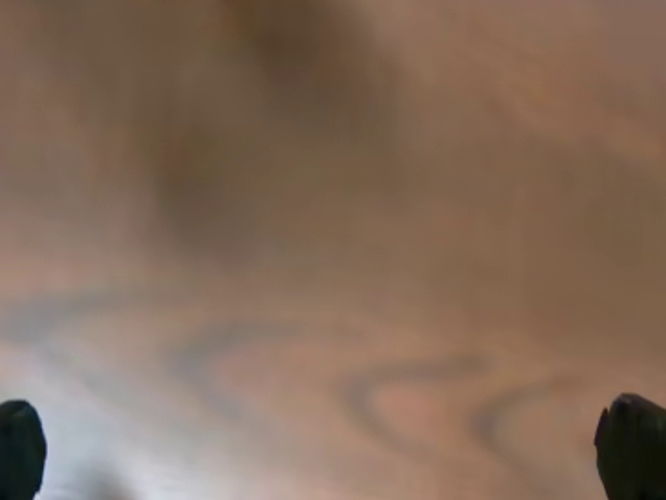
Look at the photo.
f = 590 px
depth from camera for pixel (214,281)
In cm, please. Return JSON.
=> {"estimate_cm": 36.7}
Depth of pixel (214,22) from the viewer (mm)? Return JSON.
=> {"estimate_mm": 378}
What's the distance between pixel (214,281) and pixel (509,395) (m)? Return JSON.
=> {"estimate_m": 0.222}
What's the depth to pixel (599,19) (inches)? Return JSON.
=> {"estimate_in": 18.8}
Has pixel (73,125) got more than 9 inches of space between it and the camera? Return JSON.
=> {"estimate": true}
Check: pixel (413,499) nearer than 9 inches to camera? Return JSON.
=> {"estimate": false}
